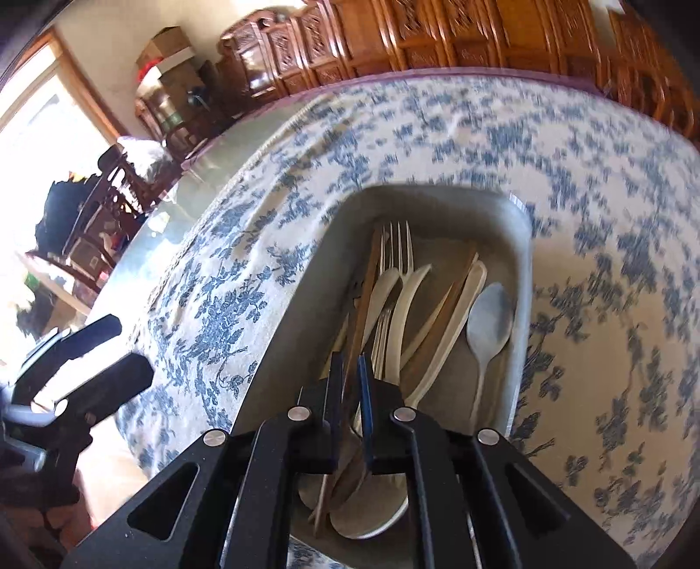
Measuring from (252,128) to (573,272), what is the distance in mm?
769

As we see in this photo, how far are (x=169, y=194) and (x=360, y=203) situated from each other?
680mm

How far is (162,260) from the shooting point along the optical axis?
375mm

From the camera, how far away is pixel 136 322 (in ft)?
1.032

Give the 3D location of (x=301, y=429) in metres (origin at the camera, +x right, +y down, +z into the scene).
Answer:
(-0.014, 0.041, 0.074)

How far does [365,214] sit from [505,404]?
0.157m

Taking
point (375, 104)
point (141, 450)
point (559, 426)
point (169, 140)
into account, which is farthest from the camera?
point (169, 140)

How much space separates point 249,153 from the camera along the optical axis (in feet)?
1.574

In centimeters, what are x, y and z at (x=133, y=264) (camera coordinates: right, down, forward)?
(-46.5, -6.8, 44.5)

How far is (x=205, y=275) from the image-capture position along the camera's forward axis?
0.296m

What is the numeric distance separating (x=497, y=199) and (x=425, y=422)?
137 millimetres

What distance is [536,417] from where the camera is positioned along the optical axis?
116 mm

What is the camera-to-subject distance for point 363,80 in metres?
0.932

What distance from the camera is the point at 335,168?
0.312 metres

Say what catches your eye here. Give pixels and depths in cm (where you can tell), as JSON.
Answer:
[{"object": "grey spoon", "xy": [490, 319], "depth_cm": 14.2}, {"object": "tray", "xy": [523, 262]}, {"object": "brown stick", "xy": [361, 306], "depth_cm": 18.3}, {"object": "fork", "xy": [400, 245], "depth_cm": 19.6}]

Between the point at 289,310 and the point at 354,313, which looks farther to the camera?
the point at 354,313

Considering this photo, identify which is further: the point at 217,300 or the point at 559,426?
the point at 217,300

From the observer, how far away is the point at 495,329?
0.464 feet
